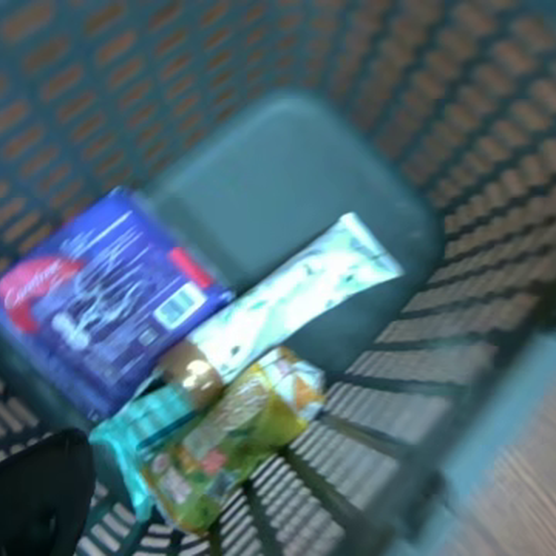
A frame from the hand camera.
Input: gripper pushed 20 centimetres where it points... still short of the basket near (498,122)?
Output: yes
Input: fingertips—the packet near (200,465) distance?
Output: 27.5 centimetres
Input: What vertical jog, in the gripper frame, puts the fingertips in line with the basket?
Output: 1.5 centimetres up
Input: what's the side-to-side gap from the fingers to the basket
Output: 10.8 centimetres to the right
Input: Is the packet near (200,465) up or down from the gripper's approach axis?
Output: down
